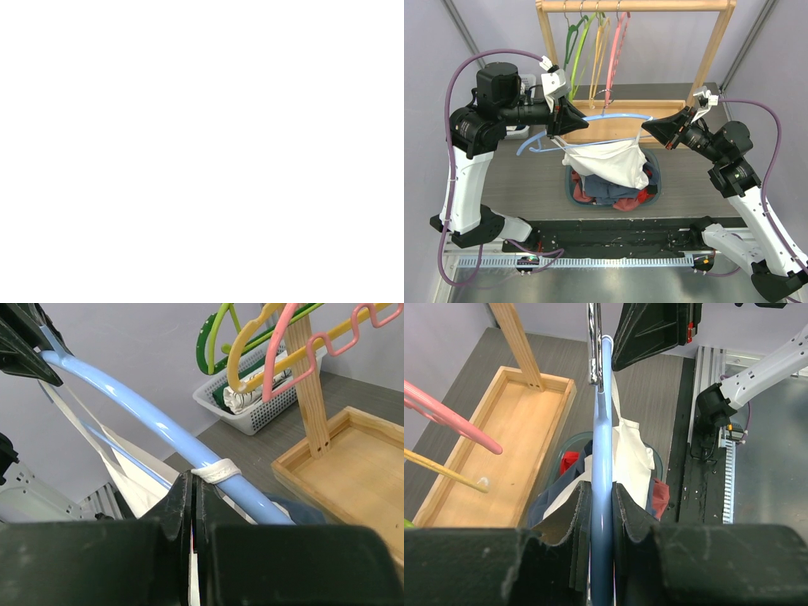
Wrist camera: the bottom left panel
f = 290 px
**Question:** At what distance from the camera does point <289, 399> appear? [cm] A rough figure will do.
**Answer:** 80 cm

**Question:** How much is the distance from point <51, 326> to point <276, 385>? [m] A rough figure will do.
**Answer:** 0.65 m

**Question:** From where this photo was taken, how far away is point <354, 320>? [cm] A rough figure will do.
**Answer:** 26 cm

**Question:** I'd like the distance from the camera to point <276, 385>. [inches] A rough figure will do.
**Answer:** 32 in

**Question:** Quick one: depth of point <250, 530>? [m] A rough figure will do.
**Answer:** 0.03 m

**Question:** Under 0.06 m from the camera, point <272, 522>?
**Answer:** no

